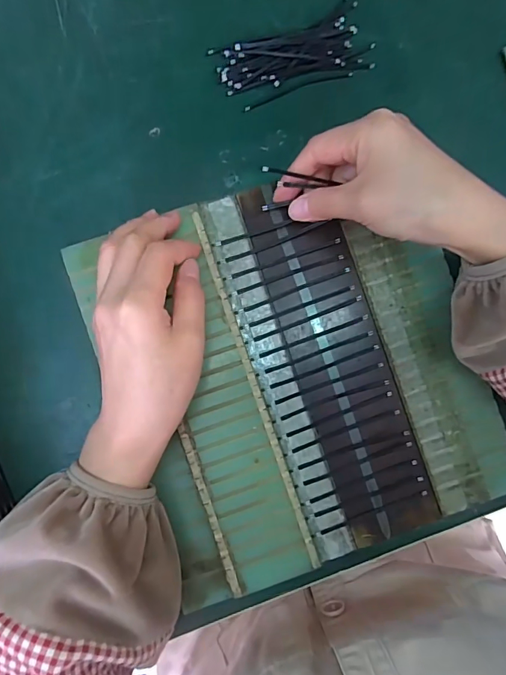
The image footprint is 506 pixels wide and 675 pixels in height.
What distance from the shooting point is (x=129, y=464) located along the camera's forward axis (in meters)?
0.242

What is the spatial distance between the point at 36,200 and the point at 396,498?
33.7 cm

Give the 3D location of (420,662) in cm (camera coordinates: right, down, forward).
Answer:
(8.5, 16.5, 20.5)

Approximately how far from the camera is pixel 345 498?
0.297 m

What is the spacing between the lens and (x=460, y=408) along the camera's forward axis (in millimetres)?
307

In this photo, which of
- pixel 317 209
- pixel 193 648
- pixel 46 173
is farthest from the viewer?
pixel 193 648

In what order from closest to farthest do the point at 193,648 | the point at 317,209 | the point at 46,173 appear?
the point at 317,209
the point at 46,173
the point at 193,648

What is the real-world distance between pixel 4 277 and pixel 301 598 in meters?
0.330

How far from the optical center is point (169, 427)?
0.248 m

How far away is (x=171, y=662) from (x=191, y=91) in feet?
1.702

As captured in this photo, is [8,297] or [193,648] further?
[193,648]

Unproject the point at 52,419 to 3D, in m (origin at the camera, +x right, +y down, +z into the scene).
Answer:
(-0.142, 0.060, 0.297)

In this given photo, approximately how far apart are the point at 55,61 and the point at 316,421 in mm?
322

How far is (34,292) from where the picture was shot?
0.991 ft

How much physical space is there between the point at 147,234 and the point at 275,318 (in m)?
0.104

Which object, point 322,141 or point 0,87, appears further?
point 0,87

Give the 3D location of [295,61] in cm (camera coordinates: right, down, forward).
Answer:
(3.0, -19.8, 31.9)

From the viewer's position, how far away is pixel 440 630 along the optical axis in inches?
8.68

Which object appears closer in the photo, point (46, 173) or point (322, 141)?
point (322, 141)

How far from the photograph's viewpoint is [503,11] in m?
0.335

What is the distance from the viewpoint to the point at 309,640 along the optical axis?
0.881ft

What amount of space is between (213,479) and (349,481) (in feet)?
0.320

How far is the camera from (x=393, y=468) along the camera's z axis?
0.300 meters
